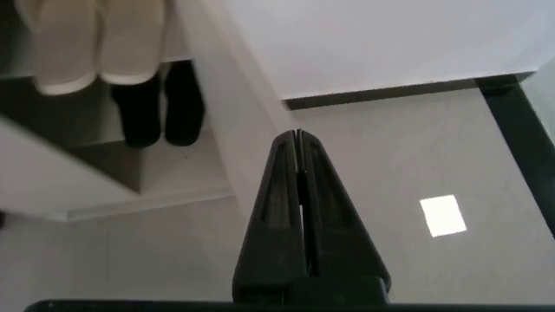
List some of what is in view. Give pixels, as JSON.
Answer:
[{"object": "door", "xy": [230, 113]}]

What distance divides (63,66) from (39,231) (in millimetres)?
729

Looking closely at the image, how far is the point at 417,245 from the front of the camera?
88.2cm

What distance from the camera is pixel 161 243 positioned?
0.847 m

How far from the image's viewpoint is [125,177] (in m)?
0.793

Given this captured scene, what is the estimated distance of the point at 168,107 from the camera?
0.618 metres

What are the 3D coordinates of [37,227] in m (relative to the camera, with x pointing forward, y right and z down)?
(0.852, -0.720, 0.220)

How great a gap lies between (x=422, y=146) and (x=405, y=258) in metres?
0.394

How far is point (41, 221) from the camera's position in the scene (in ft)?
2.806

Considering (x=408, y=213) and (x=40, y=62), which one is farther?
(x=408, y=213)

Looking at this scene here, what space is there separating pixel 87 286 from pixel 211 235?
0.371 metres

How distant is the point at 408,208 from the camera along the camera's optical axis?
3.019 feet

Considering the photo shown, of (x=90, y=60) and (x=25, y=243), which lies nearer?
(x=90, y=60)

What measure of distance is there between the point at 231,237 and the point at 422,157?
705 millimetres

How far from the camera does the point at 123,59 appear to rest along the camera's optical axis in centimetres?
39.0

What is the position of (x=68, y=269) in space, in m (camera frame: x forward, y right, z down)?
(0.814, -0.598, 0.333)

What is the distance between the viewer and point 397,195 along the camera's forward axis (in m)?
0.933
